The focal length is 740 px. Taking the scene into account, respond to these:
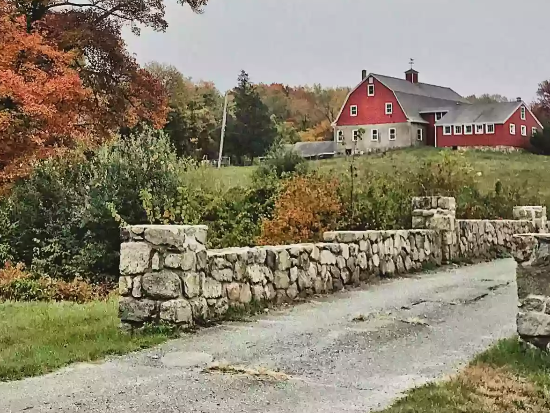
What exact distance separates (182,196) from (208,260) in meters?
4.67

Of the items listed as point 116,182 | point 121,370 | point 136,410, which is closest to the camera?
point 136,410

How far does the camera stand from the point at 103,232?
11.3 meters

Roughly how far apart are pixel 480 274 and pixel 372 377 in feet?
23.8

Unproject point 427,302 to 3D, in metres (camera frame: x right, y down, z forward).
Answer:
(1.82, 1.14, 8.88)

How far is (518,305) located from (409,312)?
7.32 feet

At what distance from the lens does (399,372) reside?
218 inches

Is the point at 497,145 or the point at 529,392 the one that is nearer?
the point at 529,392

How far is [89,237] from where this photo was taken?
11310 millimetres

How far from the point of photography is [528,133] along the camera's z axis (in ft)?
149

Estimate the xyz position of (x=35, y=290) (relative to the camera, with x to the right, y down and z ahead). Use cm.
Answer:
(-312, 109, 974)

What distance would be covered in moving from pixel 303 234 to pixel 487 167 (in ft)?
72.9

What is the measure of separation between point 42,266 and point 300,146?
30064 mm

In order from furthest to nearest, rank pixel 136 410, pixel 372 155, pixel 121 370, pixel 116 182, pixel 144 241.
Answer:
pixel 372 155 → pixel 116 182 → pixel 144 241 → pixel 121 370 → pixel 136 410

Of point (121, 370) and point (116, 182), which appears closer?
point (121, 370)

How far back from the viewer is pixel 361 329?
7.15 metres

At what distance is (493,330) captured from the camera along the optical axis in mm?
7198

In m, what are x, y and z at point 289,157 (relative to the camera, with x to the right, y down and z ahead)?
(0.30, -1.02, 15.54)

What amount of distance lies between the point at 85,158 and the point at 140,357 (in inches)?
299

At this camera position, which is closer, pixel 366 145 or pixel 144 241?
pixel 144 241

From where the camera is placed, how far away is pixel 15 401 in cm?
474

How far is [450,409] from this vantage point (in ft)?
14.8

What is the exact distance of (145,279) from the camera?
6.88m
